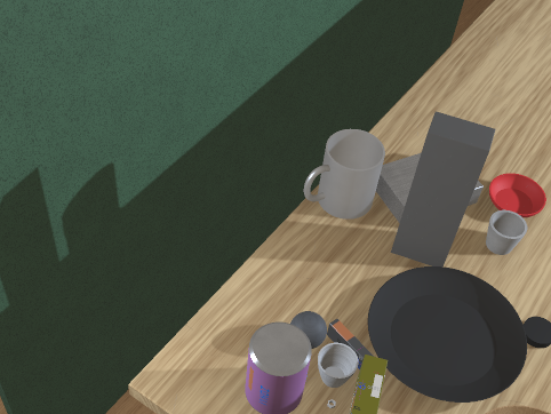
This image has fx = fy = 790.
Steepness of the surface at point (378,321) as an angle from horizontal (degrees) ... 29
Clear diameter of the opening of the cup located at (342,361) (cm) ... 4.7
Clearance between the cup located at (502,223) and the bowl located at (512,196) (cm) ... 2.2
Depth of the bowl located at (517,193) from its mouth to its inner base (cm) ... 1.9
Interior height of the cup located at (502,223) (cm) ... 4.5
